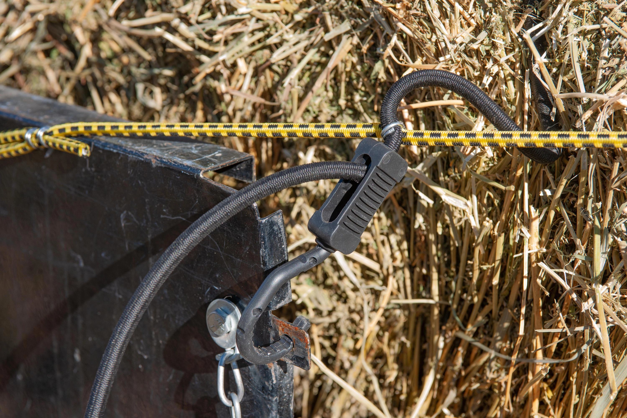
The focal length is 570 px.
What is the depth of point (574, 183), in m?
0.43
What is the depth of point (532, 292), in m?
0.46
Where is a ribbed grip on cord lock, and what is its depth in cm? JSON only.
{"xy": [357, 198], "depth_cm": 36.6}
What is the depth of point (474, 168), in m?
0.47
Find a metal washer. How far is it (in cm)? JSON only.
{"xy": [227, 319], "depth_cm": 40.3}
